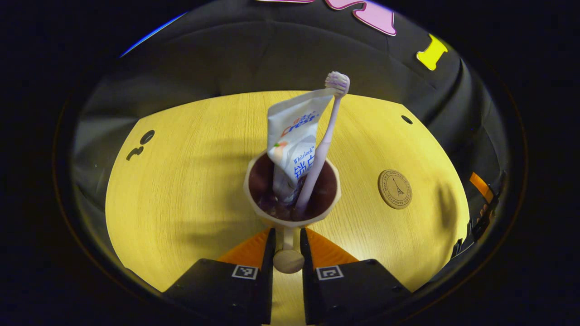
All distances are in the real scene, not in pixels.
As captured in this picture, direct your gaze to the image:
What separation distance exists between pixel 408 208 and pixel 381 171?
105 millimetres

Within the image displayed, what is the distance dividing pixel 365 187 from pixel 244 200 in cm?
19.5

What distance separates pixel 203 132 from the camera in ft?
0.82

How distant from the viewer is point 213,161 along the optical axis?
0.22m

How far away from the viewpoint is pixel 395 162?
26.0 cm

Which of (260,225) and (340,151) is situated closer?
(260,225)

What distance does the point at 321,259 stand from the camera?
84mm

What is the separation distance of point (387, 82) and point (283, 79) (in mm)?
346

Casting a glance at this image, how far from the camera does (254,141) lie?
0.820ft

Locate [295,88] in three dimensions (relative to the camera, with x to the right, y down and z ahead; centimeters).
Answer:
(1.6, -24.4, 34.5)

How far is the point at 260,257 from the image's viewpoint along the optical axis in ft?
0.28

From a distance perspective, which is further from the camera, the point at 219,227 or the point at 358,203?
the point at 358,203

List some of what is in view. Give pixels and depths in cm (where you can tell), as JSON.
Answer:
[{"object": "toothbrush", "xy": [323, 145]}, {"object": "cup", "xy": [324, 197]}, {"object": "coaster", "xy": [395, 189], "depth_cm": 22.1}]

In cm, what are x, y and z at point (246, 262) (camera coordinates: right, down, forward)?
(-3.0, 7.6, 7.8)

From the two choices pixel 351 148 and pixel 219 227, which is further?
pixel 351 148

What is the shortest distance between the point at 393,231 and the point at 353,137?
0.23 m

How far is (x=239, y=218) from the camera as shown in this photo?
174 millimetres

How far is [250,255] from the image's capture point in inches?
3.49
